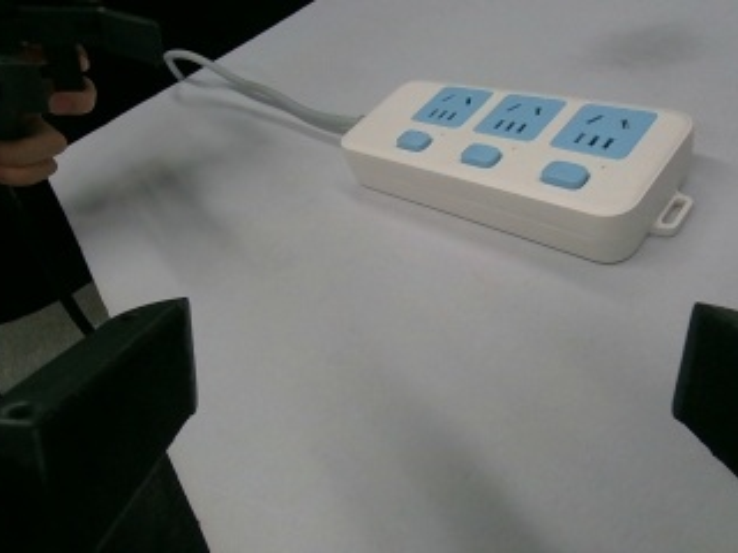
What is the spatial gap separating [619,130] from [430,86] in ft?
0.38

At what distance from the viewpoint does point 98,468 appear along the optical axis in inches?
2.65

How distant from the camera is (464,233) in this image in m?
0.24

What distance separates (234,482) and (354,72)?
326 millimetres

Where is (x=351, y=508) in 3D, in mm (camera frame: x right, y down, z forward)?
(-6, 80, 173)

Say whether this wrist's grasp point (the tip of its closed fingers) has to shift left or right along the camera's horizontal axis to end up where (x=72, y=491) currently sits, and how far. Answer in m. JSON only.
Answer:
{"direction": "left", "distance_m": 0.049}

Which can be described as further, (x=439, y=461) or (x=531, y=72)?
(x=531, y=72)

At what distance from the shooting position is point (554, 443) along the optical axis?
0.16m

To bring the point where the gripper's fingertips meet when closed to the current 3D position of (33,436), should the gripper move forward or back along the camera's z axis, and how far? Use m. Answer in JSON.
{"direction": "back", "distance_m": 0.054}

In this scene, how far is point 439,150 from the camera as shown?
9.56 inches

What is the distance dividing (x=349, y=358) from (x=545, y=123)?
5.47 inches

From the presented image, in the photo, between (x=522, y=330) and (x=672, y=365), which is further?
(x=522, y=330)

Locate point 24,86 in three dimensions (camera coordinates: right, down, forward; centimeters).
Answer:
(-15.7, -8.7, 23.1)

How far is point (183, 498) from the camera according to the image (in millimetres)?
198

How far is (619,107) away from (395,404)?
6.37 inches

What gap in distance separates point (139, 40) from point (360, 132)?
154mm

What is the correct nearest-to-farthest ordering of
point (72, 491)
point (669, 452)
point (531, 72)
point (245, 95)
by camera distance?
point (72, 491)
point (669, 452)
point (531, 72)
point (245, 95)

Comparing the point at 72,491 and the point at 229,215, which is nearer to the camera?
the point at 72,491

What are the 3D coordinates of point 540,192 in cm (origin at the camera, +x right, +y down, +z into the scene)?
(7.0, -3.4, 20.1)

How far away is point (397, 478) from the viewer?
17.4cm

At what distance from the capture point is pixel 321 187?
1.018 feet

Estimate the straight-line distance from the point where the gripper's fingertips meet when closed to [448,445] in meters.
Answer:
0.08

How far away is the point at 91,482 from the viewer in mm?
66

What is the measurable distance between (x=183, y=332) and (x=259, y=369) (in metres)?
0.14

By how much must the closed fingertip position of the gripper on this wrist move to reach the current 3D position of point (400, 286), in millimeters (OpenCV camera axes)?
(3, -2, 121)

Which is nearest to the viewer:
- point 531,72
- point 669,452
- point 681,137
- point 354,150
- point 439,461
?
point 669,452

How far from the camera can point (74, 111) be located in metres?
0.34
